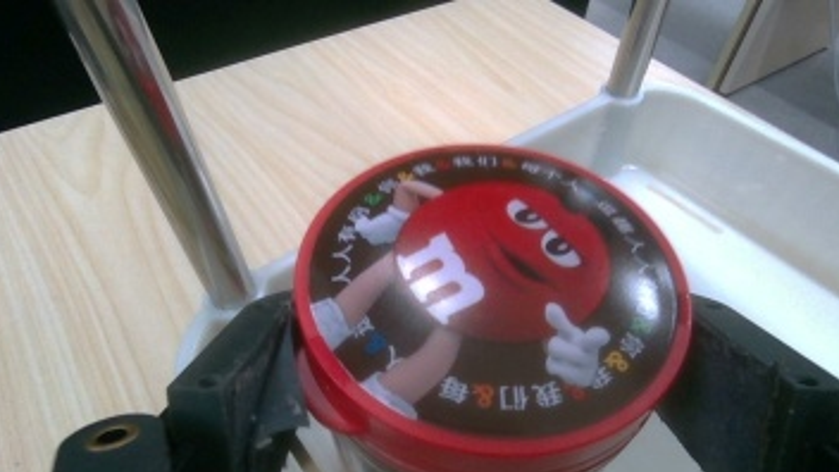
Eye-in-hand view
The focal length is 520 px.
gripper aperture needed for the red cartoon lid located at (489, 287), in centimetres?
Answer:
6.4 centimetres
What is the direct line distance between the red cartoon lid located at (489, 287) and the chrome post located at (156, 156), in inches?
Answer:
2.7 inches
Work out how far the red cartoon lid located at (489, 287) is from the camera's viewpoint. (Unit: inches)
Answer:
3.2 inches
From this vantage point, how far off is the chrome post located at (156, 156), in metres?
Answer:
0.099 metres
